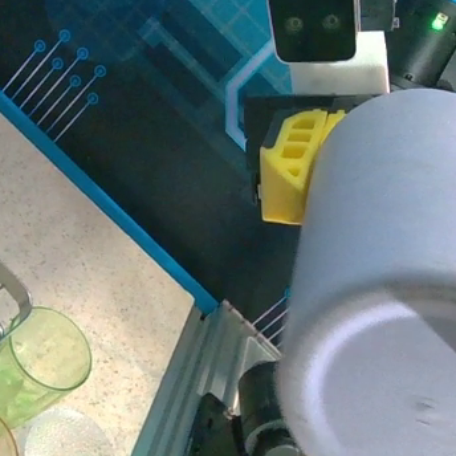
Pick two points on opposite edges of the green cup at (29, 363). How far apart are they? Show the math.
Real size: about 6.6 cm
Edge pixels: (7, 333), (57, 401)
Size in the image = sqrt((57 - 7)^2 + (401 - 333)^2) = 84 px
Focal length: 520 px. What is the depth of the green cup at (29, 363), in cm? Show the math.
Depth = focal length * real size / size in the image = 520 * 6.6 / 84 = 40.9 cm
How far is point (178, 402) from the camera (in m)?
0.575
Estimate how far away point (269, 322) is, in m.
0.827
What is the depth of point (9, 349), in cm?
37.2
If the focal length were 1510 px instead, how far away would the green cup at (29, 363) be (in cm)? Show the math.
Depth = focal length * real size / size in the image = 1510 * 6.6 / 84 = 118.6 cm
